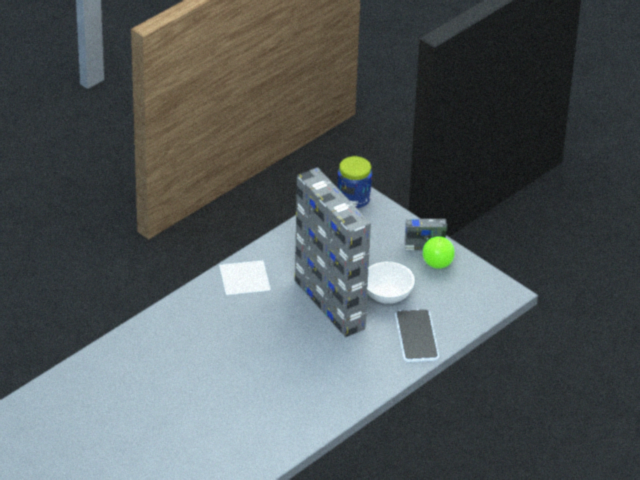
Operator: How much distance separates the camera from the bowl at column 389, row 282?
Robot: Looks like 546 cm.
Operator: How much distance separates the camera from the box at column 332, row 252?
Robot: Looks like 524 cm.
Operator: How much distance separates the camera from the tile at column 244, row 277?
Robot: Looks like 547 cm.
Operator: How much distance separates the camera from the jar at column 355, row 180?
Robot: Looks like 560 cm.
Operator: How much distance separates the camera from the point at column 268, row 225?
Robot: Looks like 694 cm.
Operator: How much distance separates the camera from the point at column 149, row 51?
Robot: Looks like 646 cm.
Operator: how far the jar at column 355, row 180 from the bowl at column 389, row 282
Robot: Approximately 28 cm.
